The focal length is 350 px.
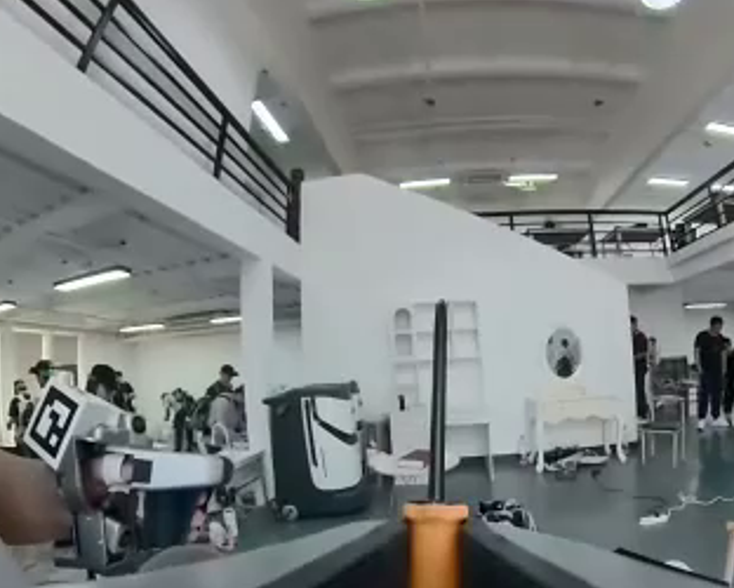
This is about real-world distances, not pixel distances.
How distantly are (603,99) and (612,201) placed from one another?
2447mm

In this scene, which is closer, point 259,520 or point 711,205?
point 259,520

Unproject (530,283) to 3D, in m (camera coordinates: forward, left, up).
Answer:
(3.629, -1.773, 0.150)

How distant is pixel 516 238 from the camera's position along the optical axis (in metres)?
3.753

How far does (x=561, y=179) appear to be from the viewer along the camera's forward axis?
787.3 centimetres

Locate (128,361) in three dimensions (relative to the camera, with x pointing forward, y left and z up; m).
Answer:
(6.872, 4.997, -1.231)

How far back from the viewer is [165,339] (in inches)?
268.30

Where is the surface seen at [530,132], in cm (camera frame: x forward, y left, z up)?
(662.3, -321.3, 342.9)

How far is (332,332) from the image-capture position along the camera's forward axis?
4.042 meters

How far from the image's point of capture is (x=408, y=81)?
18.908 feet

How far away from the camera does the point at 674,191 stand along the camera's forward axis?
6.738 metres

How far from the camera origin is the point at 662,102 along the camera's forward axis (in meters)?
4.389

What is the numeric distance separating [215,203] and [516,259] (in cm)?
298.1

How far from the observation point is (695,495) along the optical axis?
1.688m

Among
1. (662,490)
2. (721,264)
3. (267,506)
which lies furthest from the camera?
(721,264)

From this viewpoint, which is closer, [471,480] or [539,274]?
[471,480]

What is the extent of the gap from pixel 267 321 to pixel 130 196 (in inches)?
66.53

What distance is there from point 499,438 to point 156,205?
3682 millimetres

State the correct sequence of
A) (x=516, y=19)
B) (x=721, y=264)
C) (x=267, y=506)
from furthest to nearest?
(x=516, y=19) → (x=721, y=264) → (x=267, y=506)

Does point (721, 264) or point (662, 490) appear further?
point (721, 264)

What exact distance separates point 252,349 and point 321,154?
4.327 metres

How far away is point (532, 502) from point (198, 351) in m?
6.267

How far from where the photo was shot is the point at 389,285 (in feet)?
13.021
